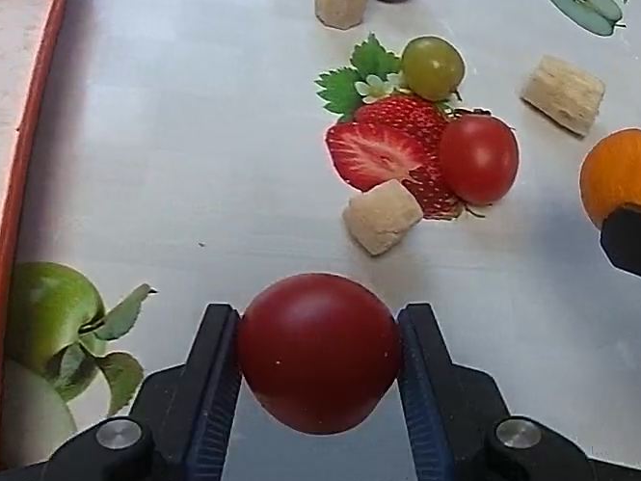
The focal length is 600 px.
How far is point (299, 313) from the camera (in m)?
0.108
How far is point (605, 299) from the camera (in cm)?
21.3
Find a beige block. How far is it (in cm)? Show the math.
Pixel: (386, 212)
Edge pixels: (353, 238), (408, 192)
Size in the image = sqrt((408 - 353)^2 + (238 - 192)^2) = 72 px
Actual size: about 2.4 cm
Depth = focal length * actual size / size in the image = 600 * 2.4 / 72 = 20.0 cm
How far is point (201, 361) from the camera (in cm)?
10.0
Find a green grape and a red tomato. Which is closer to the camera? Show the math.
Green grape: pixel (429, 65), depth: about 24.1 cm
Red tomato: pixel (316, 338), depth: about 10.6 cm
Depths: 10.6 < 24.1
Answer: red tomato
